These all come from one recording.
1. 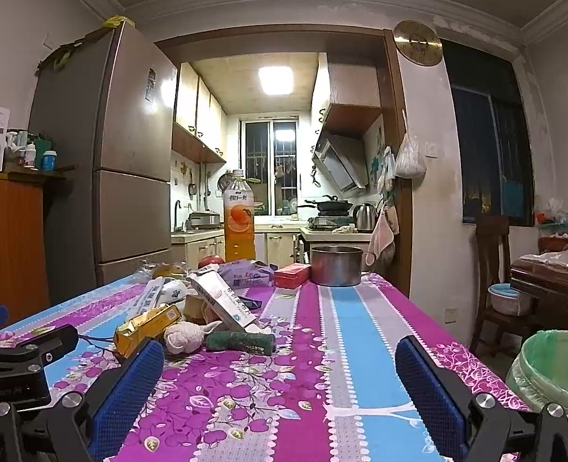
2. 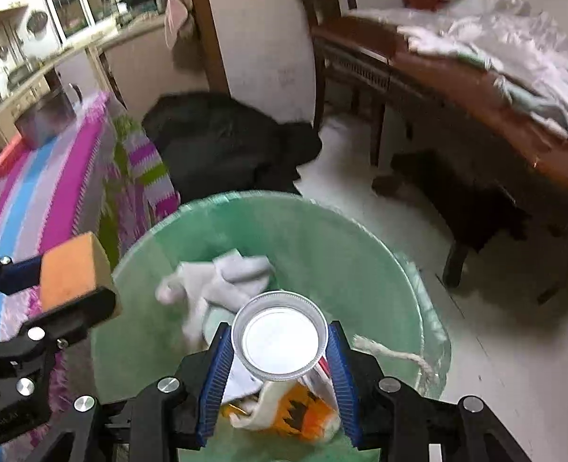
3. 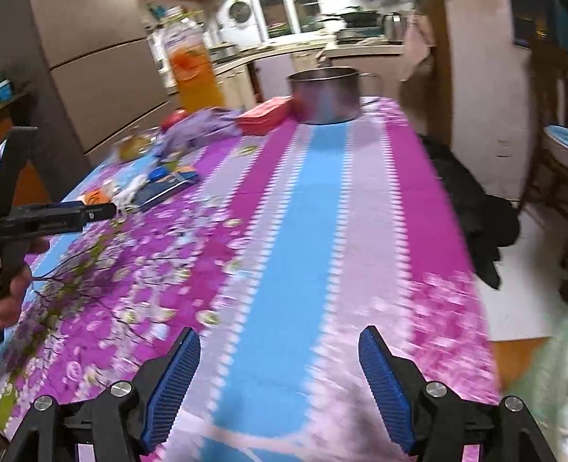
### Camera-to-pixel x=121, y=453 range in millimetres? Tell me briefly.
46 millimeters or so.

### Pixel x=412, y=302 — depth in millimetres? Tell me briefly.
187 millimeters, roughly.

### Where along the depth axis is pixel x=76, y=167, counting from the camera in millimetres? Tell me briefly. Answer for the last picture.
Close to 836 millimeters.

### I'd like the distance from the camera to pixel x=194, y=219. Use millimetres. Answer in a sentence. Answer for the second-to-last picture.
The camera is 250 millimeters from pixel x=194, y=219.

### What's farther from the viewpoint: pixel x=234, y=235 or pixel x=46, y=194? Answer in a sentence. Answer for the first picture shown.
Pixel x=46, y=194 lies farther out.

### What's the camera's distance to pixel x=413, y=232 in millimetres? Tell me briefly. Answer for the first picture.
1486 millimeters, roughly.

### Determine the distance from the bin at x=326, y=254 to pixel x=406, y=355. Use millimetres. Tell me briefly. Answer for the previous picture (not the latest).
Estimated: 115 millimeters.

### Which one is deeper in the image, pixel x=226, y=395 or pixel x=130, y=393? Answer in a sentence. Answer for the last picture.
It would be pixel x=226, y=395.

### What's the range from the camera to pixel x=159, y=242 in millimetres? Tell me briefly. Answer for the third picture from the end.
1257 millimeters.

